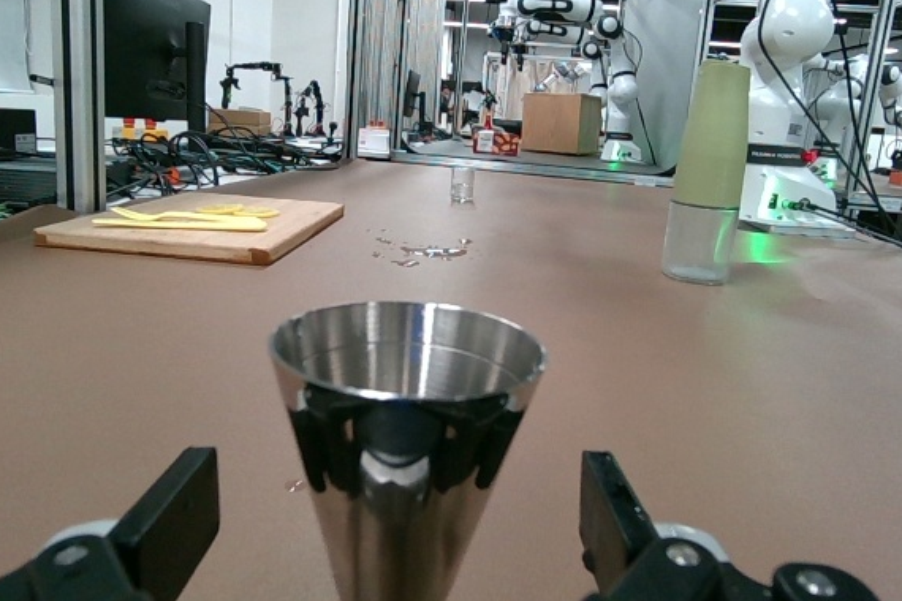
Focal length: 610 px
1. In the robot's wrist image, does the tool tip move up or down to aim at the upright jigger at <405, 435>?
Up.
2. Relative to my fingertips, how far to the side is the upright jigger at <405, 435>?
Right: 0.3 cm.
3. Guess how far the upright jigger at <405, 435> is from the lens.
Around 12.2 cm.
